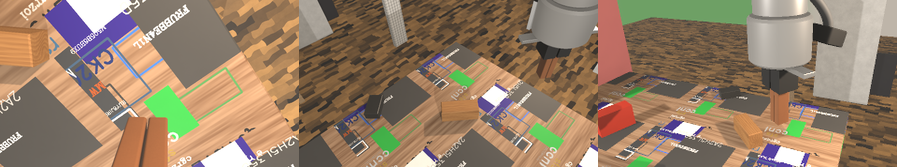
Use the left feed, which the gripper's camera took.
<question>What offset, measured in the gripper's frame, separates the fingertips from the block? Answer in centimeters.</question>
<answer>left: 12.4 cm, up: 2.8 cm and forward: 9.6 cm</answer>
